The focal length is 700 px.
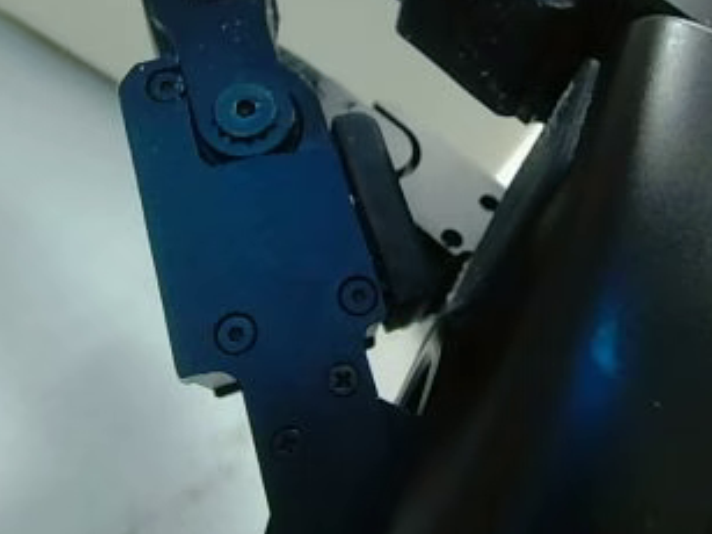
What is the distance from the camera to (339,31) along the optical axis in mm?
249

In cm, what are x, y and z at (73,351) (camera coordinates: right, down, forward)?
(-7.0, 2.0, 18.5)

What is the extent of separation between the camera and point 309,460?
7.5 centimetres

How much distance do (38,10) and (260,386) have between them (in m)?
0.23

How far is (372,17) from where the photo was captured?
244 millimetres

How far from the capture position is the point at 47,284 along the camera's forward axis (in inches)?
7.63

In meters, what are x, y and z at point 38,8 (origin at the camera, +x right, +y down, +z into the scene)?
(-0.113, -0.093, 0.252)

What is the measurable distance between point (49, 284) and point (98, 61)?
4.05 inches

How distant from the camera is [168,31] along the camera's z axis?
0.08 meters

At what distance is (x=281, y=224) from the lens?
7.9 centimetres

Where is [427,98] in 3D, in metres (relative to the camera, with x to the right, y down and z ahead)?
(0.027, -0.063, 0.256)

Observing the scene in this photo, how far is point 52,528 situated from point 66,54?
171mm

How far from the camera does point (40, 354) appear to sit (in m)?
0.18

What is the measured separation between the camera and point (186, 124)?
8.0 cm

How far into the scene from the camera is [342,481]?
7.5 centimetres
